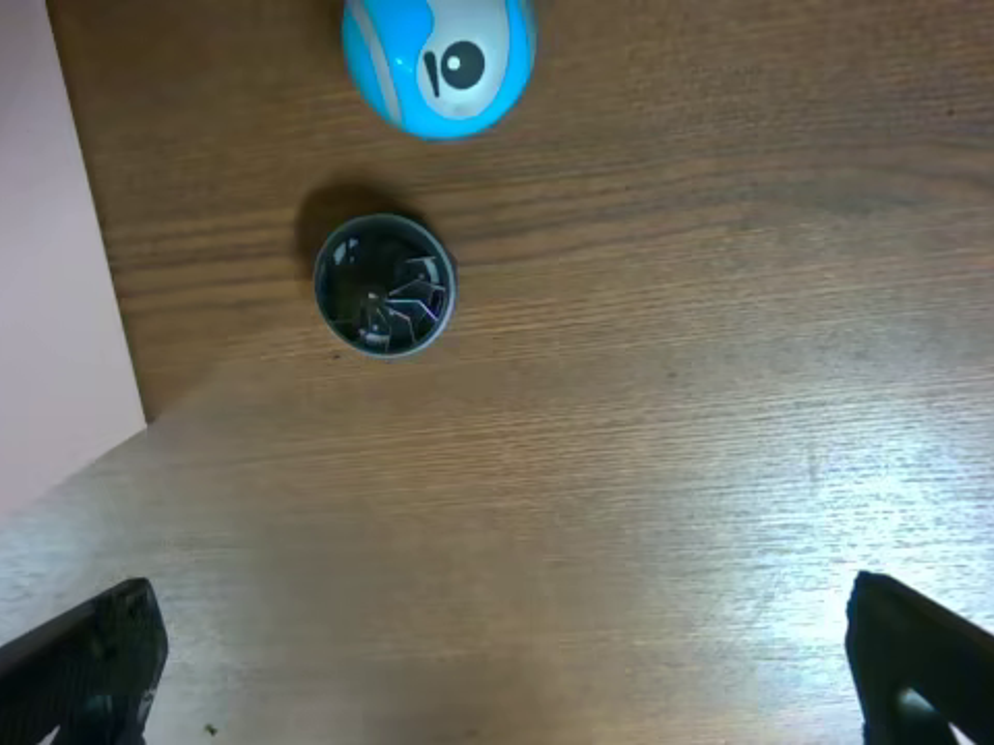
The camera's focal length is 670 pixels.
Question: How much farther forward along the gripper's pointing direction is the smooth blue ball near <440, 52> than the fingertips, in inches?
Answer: Roughly 5.3 in ahead of the tips.

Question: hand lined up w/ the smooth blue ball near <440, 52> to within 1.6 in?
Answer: no

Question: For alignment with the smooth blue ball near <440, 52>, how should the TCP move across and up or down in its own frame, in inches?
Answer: Move the gripper 0.6 in to the left and 2.9 in up.

